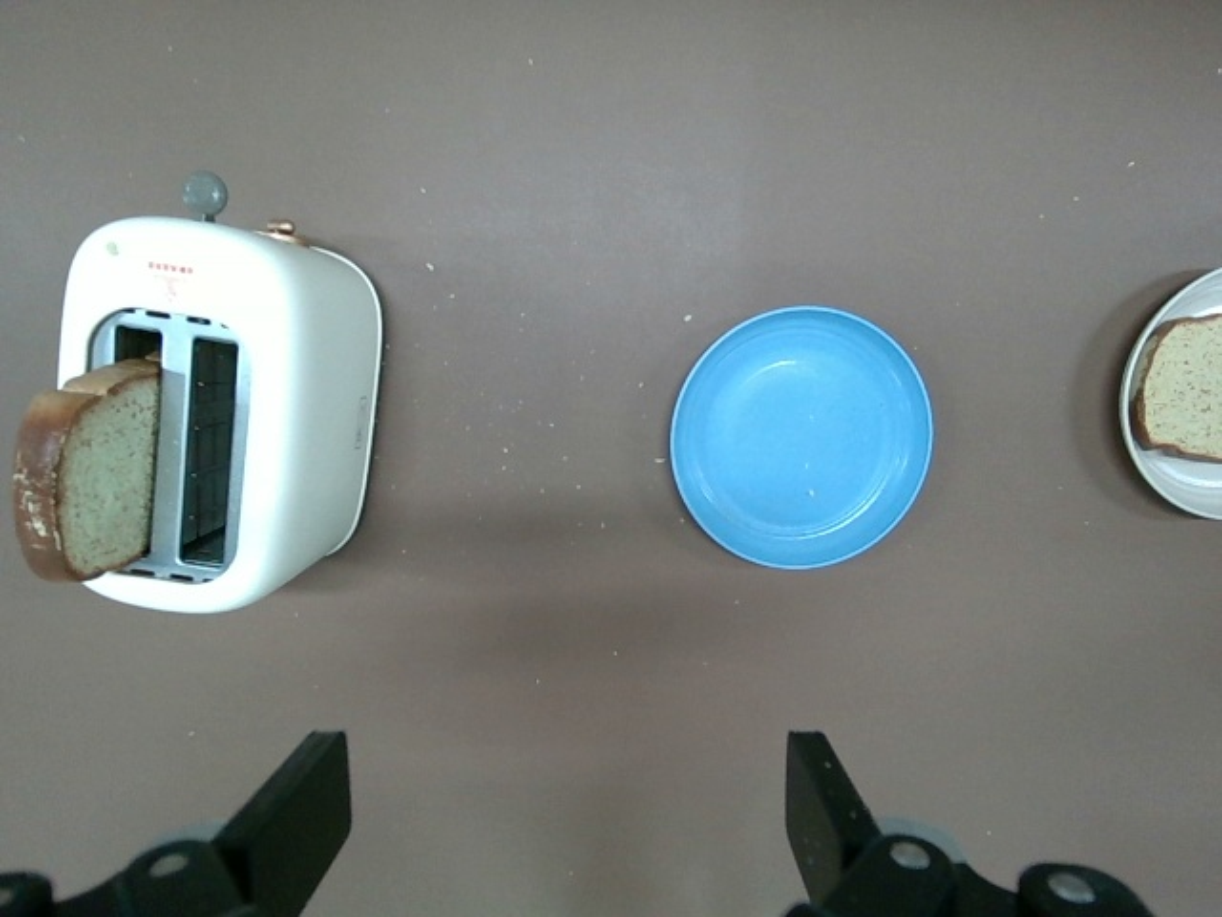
Would a 10 cm slot accommodate the blue plate @ (804, 419) widthwise? (Y/N)
=> N
Which of the two, the bread slice @ (86, 440) or the blue plate @ (804, 419), is further from the camera?
=> The blue plate
Distance of the blue plate @ (804, 419) relative to the bread slice @ (86, 440) in cm?
=> Approximately 45 cm
So how far away from us is the toaster @ (260, 323) in this picture in cm?
=> Approximately 40 cm
